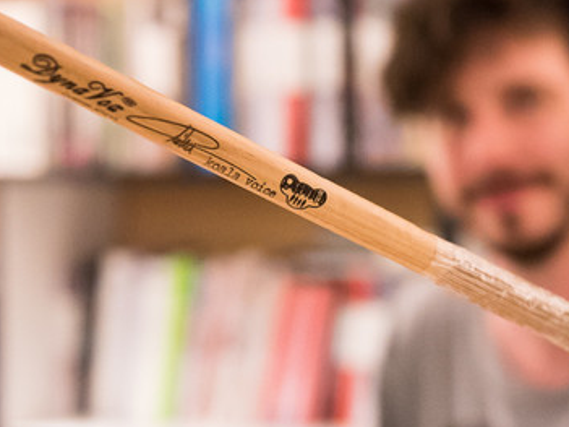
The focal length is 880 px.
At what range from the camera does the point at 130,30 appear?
1.47m

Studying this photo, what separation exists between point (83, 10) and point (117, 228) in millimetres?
481

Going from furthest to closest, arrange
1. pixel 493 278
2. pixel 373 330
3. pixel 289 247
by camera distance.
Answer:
1. pixel 289 247
2. pixel 373 330
3. pixel 493 278

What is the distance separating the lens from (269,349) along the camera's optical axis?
144 centimetres

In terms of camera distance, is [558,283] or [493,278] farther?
[558,283]

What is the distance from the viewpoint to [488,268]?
0.29 m

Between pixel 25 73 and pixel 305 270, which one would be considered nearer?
pixel 25 73

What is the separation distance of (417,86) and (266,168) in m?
0.81

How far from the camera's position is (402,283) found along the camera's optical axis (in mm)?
1371

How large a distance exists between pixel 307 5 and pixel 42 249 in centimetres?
62

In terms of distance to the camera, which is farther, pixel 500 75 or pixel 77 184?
pixel 77 184

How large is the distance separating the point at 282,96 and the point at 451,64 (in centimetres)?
44

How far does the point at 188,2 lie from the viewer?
143cm

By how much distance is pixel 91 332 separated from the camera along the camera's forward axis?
1.58m

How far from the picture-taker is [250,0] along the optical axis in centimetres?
140

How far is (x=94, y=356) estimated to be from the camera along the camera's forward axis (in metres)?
1.56

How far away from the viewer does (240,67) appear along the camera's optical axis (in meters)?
1.41

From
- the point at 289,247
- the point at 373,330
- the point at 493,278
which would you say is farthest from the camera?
the point at 289,247

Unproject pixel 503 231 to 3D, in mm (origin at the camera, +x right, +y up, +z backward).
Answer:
(258, -21, -1026)

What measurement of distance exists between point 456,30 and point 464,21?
1 centimetres

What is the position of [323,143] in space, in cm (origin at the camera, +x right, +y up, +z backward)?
(6, 11, -138)

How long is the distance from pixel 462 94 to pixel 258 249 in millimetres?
796

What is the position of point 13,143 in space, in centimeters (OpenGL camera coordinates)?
(-46, 12, -152)
